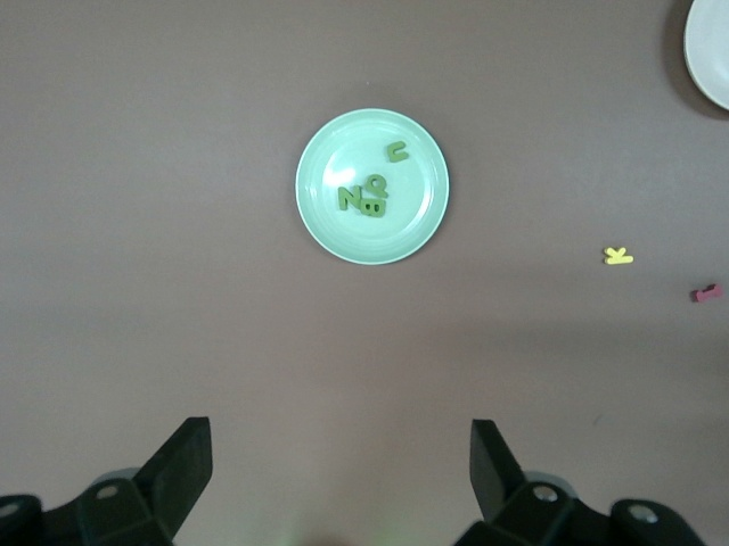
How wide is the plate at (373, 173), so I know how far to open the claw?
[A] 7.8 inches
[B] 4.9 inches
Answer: A
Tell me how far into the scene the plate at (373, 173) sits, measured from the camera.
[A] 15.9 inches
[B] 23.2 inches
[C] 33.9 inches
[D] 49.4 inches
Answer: B
